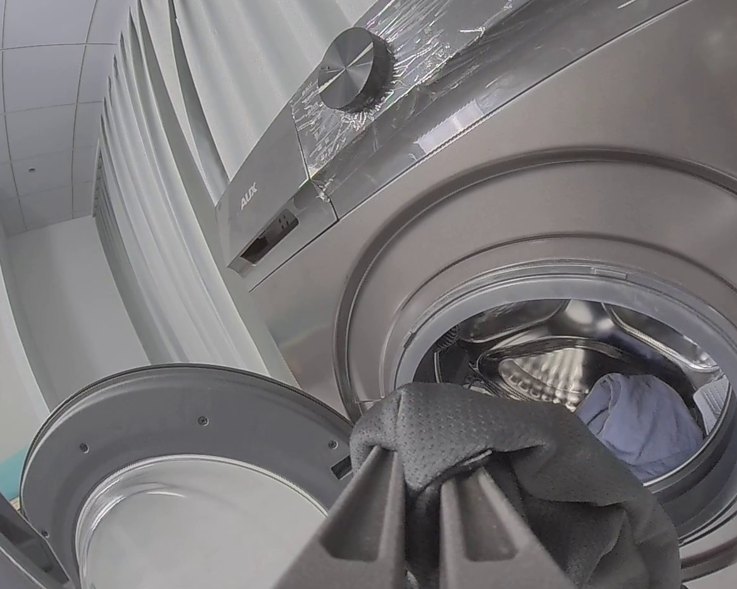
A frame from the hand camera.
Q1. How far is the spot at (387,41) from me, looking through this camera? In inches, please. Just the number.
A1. 6.9

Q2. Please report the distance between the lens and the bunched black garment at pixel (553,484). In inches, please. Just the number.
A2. 2.7

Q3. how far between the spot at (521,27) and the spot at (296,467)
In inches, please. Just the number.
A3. 15.4

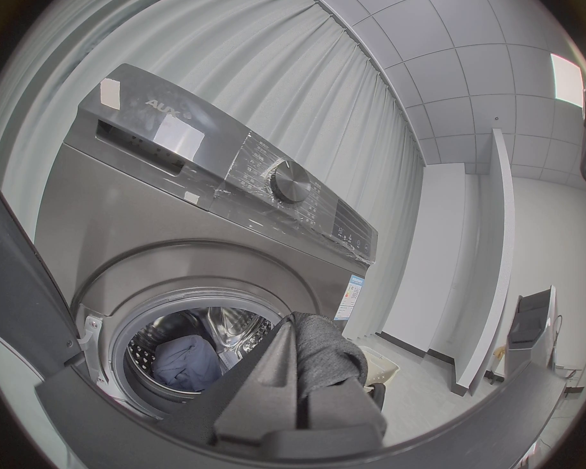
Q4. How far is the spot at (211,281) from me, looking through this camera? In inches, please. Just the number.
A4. 7.9

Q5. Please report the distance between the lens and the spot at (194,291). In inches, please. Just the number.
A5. 7.3

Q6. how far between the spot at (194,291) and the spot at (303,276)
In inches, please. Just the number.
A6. 6.5

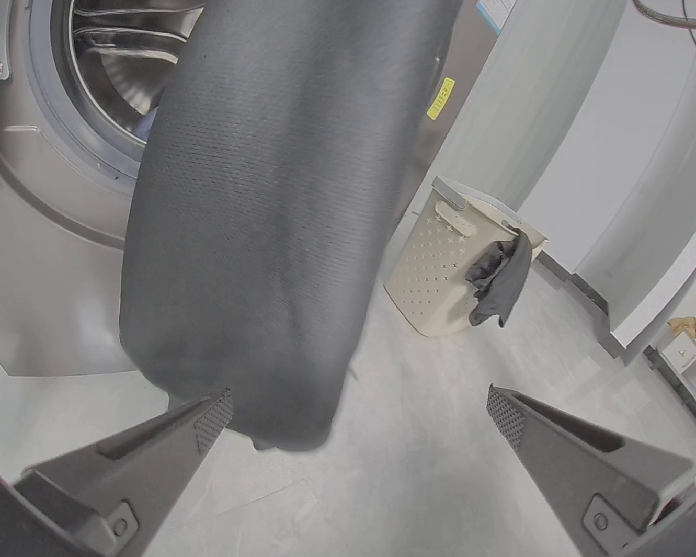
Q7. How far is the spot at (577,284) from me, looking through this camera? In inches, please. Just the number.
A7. 76.7

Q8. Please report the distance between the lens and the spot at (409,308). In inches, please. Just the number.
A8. 27.7

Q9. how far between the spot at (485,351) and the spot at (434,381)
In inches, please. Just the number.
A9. 10.5

